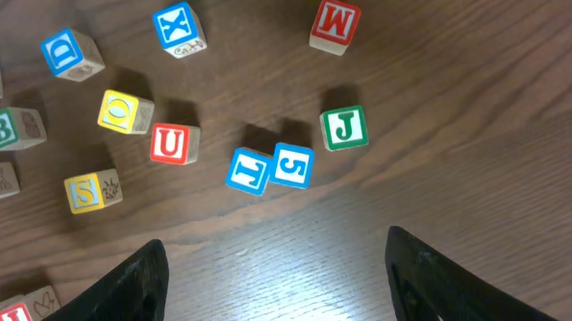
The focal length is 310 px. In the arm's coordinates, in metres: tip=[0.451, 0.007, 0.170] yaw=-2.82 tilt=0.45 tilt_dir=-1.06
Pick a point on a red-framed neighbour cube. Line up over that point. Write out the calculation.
Red-framed neighbour cube: pixel (175, 142)
Going straight down, the gripper lands at: (286, 189)
Gap right in the image ≈ -0.088 m
Gap up in the image ≈ 0.040 m
Image right, in the arm's axes = (cos(yaw), sin(yaw)) = (cos(-2.82), sin(-2.82)) = (-0.949, -0.316)
Image up, in the arm's axes = (-sin(yaw), cos(yaw)) = (0.316, -0.949)
Move = gap right × image right + gap up × image up = -0.088 × (-0.949, -0.316) + 0.040 × (0.316, -0.949) = (0.096, -0.010) m
New position = tip + move = (0.451, 0.007) + (0.096, -0.010) = (0.547, -0.003) m
Length of the move = √(0.096² + (-0.010)²) = 0.097 m
Already lined up (within 0.02 m)? 0.097 ≥ 0.02, so no
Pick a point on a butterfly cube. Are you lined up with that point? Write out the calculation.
Butterfly cube: pixel (175, 19)
Going straight down, the gripper lands at: (286, 189)
Gap right in the image ≈ -0.086 m
Gap up in the image ≈ 0.136 m
Image right, in the arm's axes = (cos(yaw), sin(yaw)) = (cos(-2.82), sin(-2.82)) = (-0.949, -0.316)
Image up, in the arm's axes = (-sin(yaw), cos(yaw)) = (0.316, -0.949)
Move = gap right × image right + gap up × image up = -0.086 × (-0.949, -0.316) + 0.136 × (0.316, -0.949) = (0.125, -0.102) m
New position = tip + move = (0.451, 0.007) + (0.125, -0.102) = (0.576, -0.095) m
Length of the move = √(0.125² + (-0.102)²) = 0.161 m
Lined up (within 0.02 m)? 0.161 ≥ 0.02, so no
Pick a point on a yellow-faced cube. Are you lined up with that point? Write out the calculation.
Yellow-faced cube: pixel (93, 189)
Going straight down, the gripper lands at: (286, 189)
Gap right in the image ≈ -0.158 m
Gap up in the image ≈ 0.001 m
Image right, in the arm's axes = (cos(yaw), sin(yaw)) = (cos(-2.82), sin(-2.82)) = (-0.949, -0.316)
Image up, in the arm's axes = (-sin(yaw), cos(yaw)) = (0.316, -0.949)
Move = gap right × image right + gap up × image up = -0.158 × (-0.949, -0.316) + 0.001 × (0.316, -0.949) = (0.150, 0.049) m
New position = tip + move = (0.451, 0.007) + (0.150, 0.049) = (0.601, 0.056) m
Length of the move = √(0.150² + 0.049²) = 0.158 m
Lined up (within 0.02 m)? 0.158 ≥ 0.02, so no
